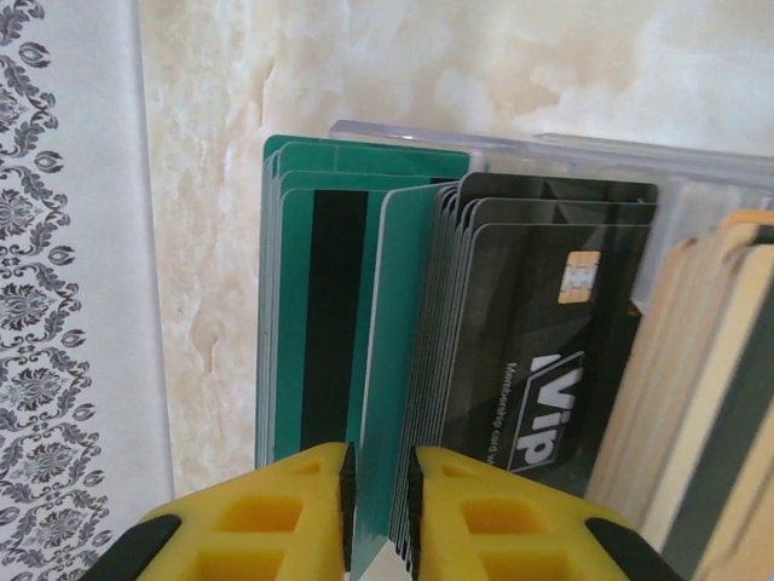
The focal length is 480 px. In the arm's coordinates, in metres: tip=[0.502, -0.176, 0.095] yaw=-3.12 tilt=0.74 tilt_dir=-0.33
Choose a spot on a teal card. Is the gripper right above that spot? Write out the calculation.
Teal card: pixel (383, 363)
Spot straight below the gripper: (383, 468)
Gap right in the image ≈ 0.000 m
Gap up in the image ≈ 0.022 m
Image right, in the arm's axes = (cos(yaw), sin(yaw)) = (cos(-3.12), sin(-3.12)) = (-1.000, -0.022)
Image up, in the arm's axes = (-sin(yaw), cos(yaw)) = (0.022, -1.000)
Move = gap right × image right + gap up × image up = 0.000 × (-1.000, -0.022) + 0.022 × (0.022, -1.000) = (0.000, -0.022) m
Target = tip + move = (0.502, -0.176) + (0.000, -0.022) = (0.502, -0.198) m
Distance to move = √(0.000² + (-0.022)²) = 0.022 m
Lined up (within 0.02 m)? 0.022 ≥ 0.02, so no
